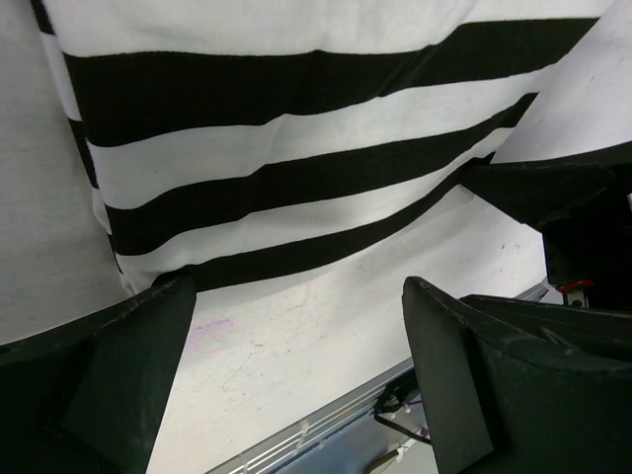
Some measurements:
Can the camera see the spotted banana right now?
No
